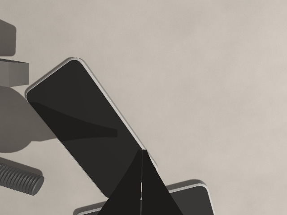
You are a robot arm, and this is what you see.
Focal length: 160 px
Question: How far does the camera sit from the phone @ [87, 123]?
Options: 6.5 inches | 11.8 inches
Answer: 6.5 inches

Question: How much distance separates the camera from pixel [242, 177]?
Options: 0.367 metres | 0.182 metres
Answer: 0.182 metres

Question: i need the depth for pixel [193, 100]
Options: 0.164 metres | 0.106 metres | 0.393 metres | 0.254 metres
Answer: 0.164 metres

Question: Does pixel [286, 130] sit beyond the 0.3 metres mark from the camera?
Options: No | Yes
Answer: No

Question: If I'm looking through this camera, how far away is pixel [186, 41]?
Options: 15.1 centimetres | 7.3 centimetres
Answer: 15.1 centimetres

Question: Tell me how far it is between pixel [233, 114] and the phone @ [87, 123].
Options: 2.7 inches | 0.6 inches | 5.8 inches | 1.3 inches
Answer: 5.8 inches

